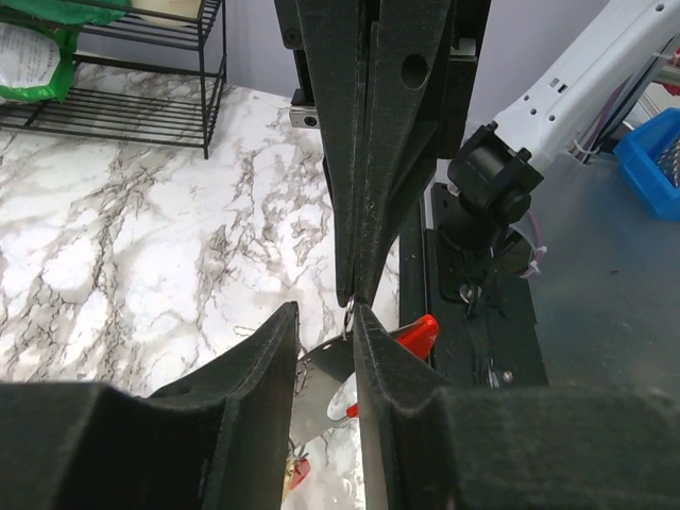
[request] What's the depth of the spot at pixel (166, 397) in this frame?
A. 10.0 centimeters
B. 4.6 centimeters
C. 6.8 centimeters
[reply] C.
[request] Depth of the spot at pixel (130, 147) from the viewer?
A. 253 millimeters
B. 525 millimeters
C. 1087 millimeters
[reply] B.
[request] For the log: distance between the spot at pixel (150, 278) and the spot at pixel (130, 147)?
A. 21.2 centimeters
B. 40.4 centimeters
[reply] A.
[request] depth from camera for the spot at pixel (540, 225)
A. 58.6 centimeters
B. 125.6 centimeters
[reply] A.
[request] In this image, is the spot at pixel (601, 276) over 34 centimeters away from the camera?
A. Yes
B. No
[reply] A.
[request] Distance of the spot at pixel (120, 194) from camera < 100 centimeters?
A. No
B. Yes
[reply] B.
